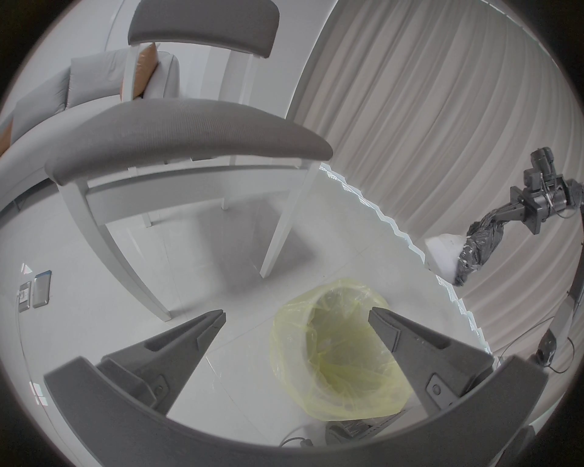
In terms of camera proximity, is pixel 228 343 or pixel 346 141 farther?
pixel 346 141

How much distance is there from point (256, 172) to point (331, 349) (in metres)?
0.472

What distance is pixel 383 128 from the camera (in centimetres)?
104.2

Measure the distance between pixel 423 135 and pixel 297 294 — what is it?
1.449 meters

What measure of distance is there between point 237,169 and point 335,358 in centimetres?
50.6

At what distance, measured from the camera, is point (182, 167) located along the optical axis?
12.7 centimetres

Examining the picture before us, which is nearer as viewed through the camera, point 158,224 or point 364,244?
point 158,224

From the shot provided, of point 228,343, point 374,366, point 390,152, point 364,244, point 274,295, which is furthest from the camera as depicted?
point 390,152

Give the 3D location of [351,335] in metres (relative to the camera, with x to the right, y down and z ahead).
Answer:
(0.146, 0.252, 0.337)

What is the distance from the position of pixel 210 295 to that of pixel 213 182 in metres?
0.379

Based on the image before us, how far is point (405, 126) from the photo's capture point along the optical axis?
92.9 cm

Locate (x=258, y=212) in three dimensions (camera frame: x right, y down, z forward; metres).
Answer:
(-0.160, -0.105, 0.747)

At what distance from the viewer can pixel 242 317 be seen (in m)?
0.412

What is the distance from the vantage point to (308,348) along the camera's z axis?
205 millimetres

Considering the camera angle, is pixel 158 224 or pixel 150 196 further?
pixel 158 224

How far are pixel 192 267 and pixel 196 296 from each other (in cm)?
10.2

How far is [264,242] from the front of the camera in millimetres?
636

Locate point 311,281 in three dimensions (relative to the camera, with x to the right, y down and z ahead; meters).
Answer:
(0.071, 0.179, 0.582)

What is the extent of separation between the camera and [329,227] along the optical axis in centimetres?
87.2

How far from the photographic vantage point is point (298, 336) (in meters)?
0.214

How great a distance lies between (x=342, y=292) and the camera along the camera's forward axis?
30.2 cm

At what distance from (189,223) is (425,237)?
1570mm

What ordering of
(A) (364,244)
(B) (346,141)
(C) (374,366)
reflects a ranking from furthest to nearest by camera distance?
(B) (346,141) → (A) (364,244) → (C) (374,366)
